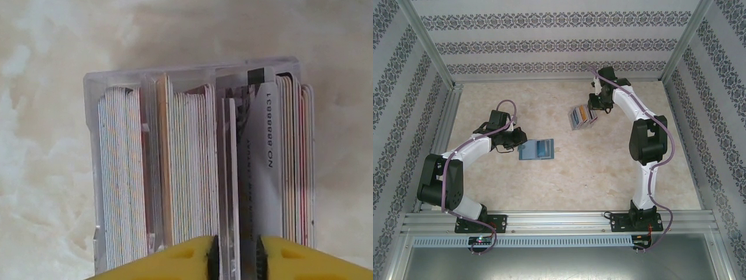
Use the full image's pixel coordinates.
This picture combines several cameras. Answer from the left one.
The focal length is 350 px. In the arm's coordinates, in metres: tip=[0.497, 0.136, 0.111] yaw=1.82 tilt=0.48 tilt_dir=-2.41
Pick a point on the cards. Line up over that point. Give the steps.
Cards: pixel (188, 171)
Going straight down, the gripper lands at: (257, 220)
Gap right in the picture ≈ -0.027 m
Gap up in the picture ≈ 0.016 m
Picture right, in the arm's axes = (cos(yaw), sin(yaw)) = (cos(1.82), sin(1.82)) = (-0.247, 0.969)
Picture up, in the arm's axes = (-sin(yaw), cos(yaw)) = (-0.969, -0.247)
Move = gap right × picture right + gap up × picture up = -0.027 × (-0.247, 0.969) + 0.016 × (-0.969, -0.247) = (-0.009, -0.030) m
Target = tip + move = (0.497, 0.136) + (-0.009, -0.030) = (0.488, 0.106) m
Distance to move = √((-0.009)² + (-0.030)²) = 0.031 m
Already lined up (within 0.02 m)? 0.031 ≥ 0.02, so no
